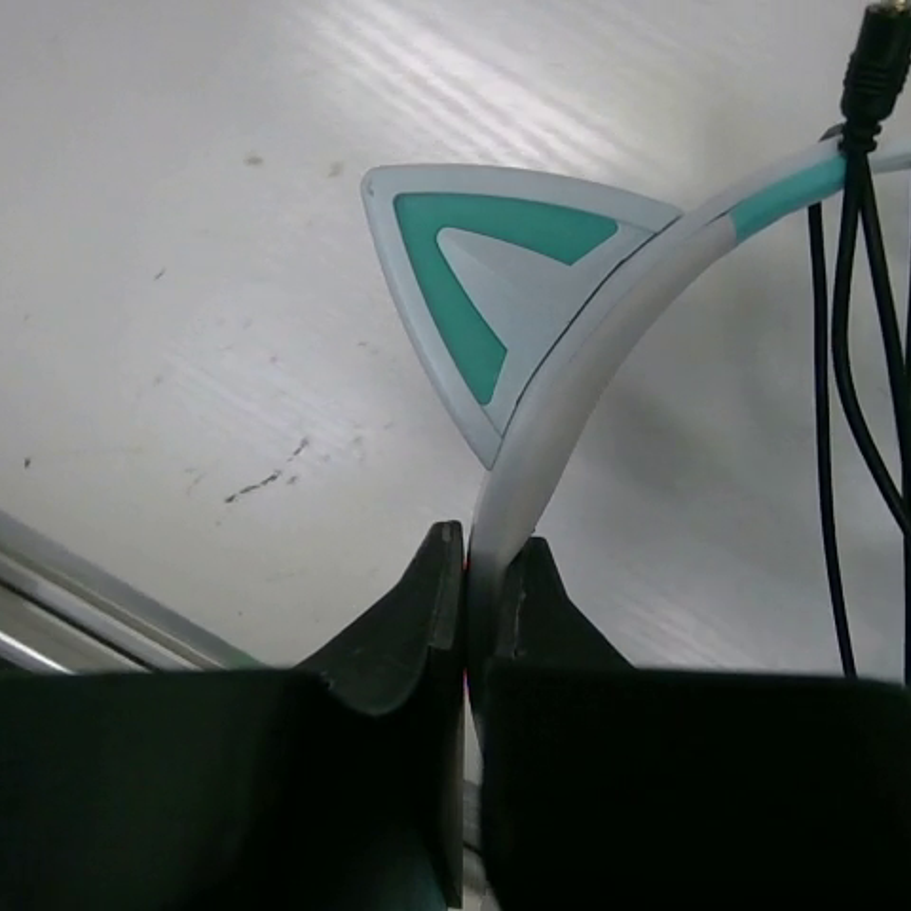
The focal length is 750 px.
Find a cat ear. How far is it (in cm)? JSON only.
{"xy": [496, 255], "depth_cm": 12.3}
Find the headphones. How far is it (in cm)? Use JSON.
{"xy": [530, 279], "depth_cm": 12.3}
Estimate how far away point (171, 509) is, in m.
0.268
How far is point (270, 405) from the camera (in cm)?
25.3
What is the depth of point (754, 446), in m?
0.244
